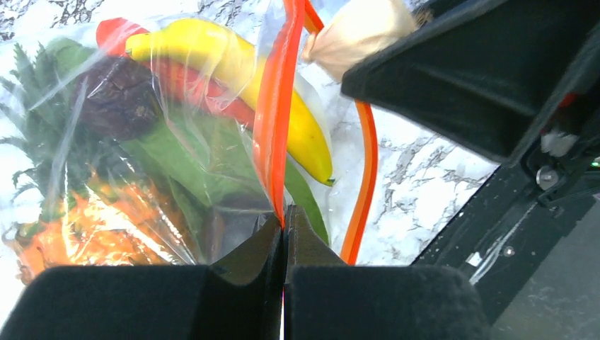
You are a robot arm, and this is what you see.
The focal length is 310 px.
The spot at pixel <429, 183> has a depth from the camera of 326 millimetres.
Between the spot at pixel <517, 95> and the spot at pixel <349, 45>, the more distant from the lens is the spot at pixel <349, 45>.
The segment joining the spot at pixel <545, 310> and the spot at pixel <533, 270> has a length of 53 millimetres.
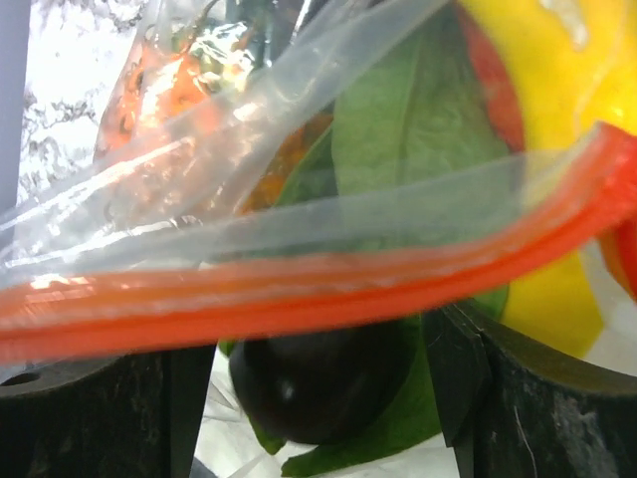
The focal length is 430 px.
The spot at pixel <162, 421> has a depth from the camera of 100 millimetres.
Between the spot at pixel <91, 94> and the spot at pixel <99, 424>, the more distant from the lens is the spot at pixel <91, 94>.
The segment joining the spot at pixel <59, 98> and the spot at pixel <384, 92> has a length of 421 millimetres.
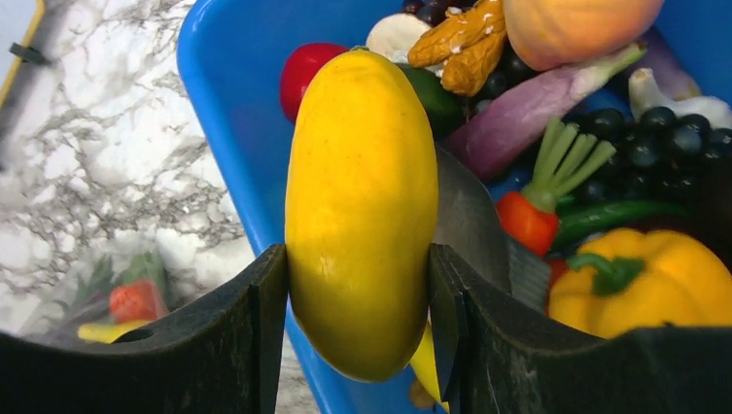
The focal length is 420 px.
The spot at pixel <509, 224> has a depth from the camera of 242 millimetres.
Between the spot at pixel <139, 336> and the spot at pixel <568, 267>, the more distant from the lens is the spot at pixel <568, 267>.
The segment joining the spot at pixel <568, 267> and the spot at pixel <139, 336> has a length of 208 millimetres.
